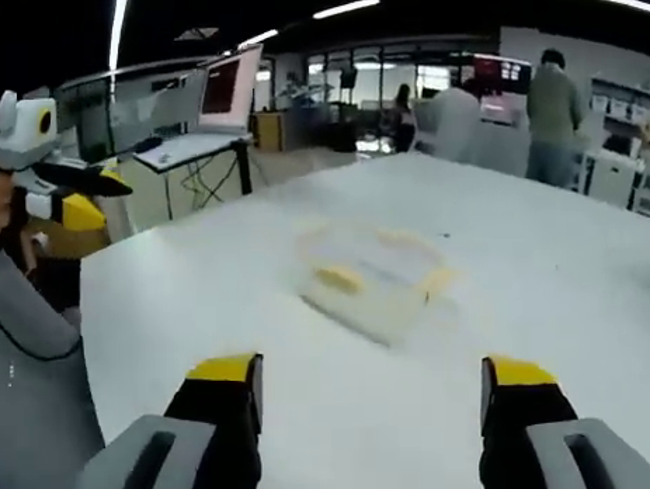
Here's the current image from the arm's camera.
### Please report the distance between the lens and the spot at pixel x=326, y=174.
approx. 0.906 m

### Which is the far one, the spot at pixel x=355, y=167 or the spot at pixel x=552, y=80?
the spot at pixel x=552, y=80

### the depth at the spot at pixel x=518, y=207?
approx. 0.623 m

